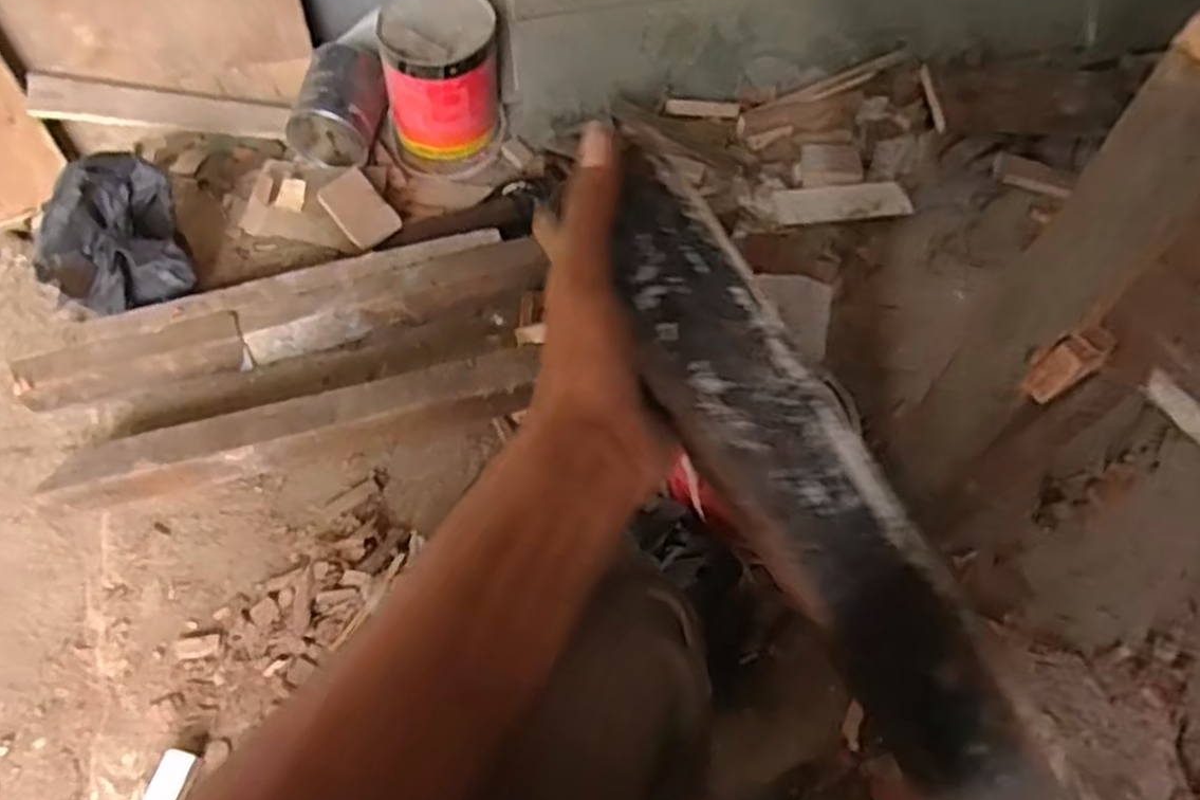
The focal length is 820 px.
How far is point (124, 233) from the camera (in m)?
0.857
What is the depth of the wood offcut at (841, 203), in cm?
110.0
